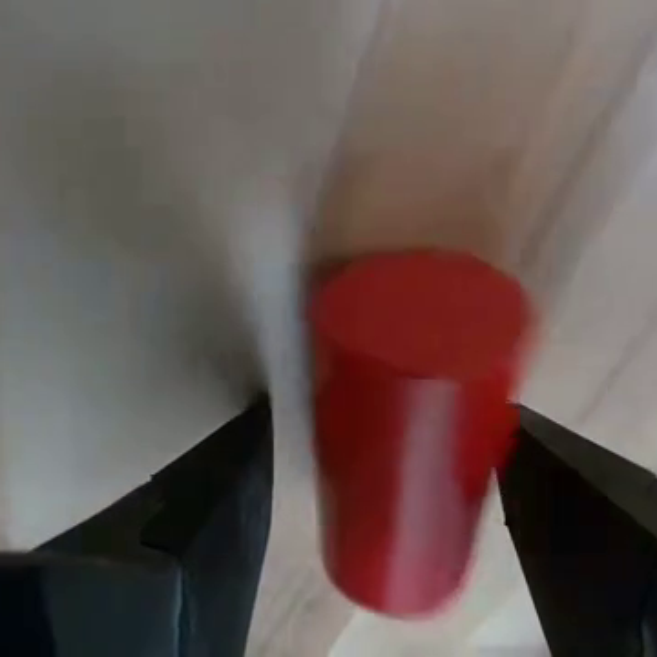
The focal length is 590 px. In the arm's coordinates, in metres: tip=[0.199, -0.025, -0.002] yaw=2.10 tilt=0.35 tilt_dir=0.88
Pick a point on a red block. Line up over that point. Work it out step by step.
Red block: at (417, 420)
Spot straight below the gripper: (378, 433)
Gap right in the picture: about 0.000 m
Gap up in the picture: about 0.024 m
Picture right, in the arm's axes = (cos(yaw), sin(yaw)) = (cos(2.10), sin(2.10)) = (-0.505, 0.863)
Picture up, in the arm's axes = (-sin(yaw), cos(yaw)) = (-0.863, -0.505)
Move = gap right * picture right + gap up * picture up = 0.000 * (-0.505, 0.863) + 0.024 * (-0.863, -0.505) = (-0.021, -0.012) m
Target = tip + move = (0.199, -0.025) + (-0.021, -0.012) = (0.178, -0.037) m
Length of the move = sqrt((-0.021)^2 + (-0.012)^2) = 0.024 m
Lined up already (within 0.02 m)? 0.024 >= 0.02, so no
